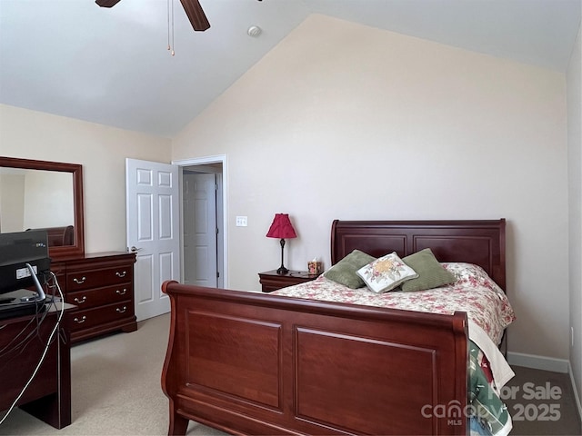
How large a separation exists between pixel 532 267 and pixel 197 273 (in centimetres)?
471

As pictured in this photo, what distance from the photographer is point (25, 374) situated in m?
2.23

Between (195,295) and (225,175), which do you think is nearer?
(195,295)

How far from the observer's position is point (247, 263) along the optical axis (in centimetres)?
466

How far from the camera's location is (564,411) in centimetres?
249

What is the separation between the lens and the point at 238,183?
4.71 metres

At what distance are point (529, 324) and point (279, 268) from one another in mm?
2413

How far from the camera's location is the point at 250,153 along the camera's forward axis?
15.2 feet

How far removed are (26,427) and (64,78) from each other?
297 cm

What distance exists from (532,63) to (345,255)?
2.31m

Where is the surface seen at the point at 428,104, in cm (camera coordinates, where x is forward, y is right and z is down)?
(354, 129, -107)

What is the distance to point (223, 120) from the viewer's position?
15.9 feet

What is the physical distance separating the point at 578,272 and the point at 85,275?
4.24 m

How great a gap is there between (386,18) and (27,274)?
338 cm

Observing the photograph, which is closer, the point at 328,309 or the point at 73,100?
the point at 328,309

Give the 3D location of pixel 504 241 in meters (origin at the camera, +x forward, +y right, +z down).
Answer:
(3.14, 1.77, 0.19)

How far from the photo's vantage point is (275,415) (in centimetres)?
188

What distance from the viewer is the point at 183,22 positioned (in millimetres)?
3531

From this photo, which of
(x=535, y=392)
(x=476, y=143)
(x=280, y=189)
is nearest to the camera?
(x=535, y=392)

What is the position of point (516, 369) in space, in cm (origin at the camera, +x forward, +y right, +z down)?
(319, 190, 128)

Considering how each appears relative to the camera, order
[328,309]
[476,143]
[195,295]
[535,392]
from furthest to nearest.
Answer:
[476,143] > [535,392] > [195,295] > [328,309]

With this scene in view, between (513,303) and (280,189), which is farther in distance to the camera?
(280,189)

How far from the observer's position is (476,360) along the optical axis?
5.33ft
